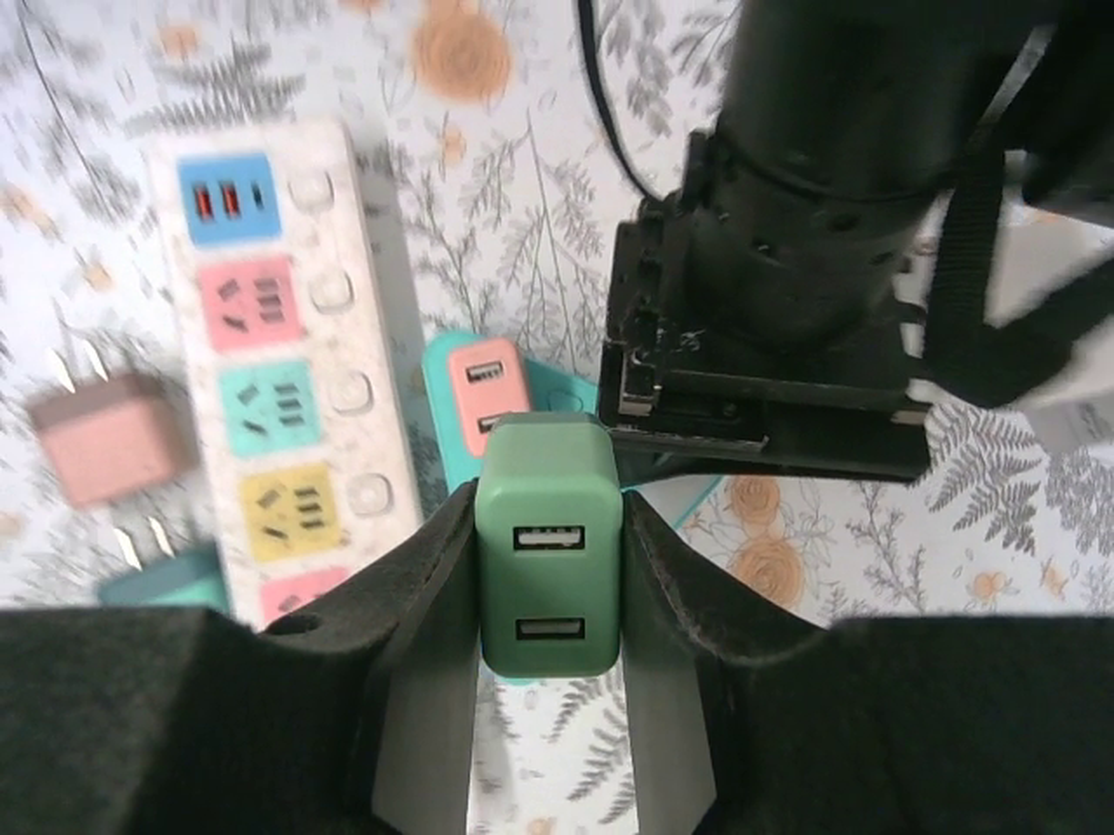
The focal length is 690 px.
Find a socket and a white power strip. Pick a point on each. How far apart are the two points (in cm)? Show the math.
Socket: pixel (268, 400), depth ≈ 26.8 cm
White power strip: pixel (256, 204), depth ≈ 27.0 cm
Offset in the image plane ≈ 7.8 cm
Depth offset = 27.0 − 26.8 = 0.2 cm
Total distance = √(offset in the image plane² + depth offset²) = √(7.8² + 0.2²) = 7.8 cm
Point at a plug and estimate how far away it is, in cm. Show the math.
Pixel: (547, 494)
Opposite edges: (479, 545), (618, 545)
Apparent size = 618 − 479 = 139 px
Physical size ≈ 2.2 cm
Distance from the camera = focal length × physical size / apparent size = 690 × 2.2 / 139 = 10.9 cm
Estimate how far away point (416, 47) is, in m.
0.316
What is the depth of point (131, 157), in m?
0.289
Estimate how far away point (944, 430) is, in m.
0.367
